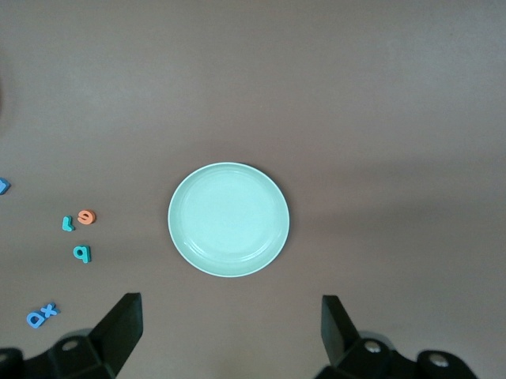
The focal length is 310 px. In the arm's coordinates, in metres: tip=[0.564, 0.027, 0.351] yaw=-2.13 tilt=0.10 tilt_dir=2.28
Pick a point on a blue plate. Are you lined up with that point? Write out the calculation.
Blue plate: pixel (229, 217)
Where the gripper would land: (252, 182)
Offset right in the image ≈ -0.040 m
Offset up in the image ≈ -0.061 m
Image right, in the arm's axes = (cos(yaw), sin(yaw)) = (cos(-2.13), sin(-2.13)) = (-0.531, -0.848)
Image up, in the arm's axes = (-sin(yaw), cos(yaw)) = (0.848, -0.531)
Move = offset right × image right + offset up × image up = -0.040 × (-0.531, -0.848) + (-0.061) × (0.848, -0.531) = (-0.030, 0.066) m
New position = tip + move = (0.564, 0.027) + (-0.030, 0.066) = (0.534, 0.093) m
Distance to move = √((-0.030)² + 0.066²) = 0.072 m
Lined up (within 0.02 m)? 0.072 ≥ 0.02, so no
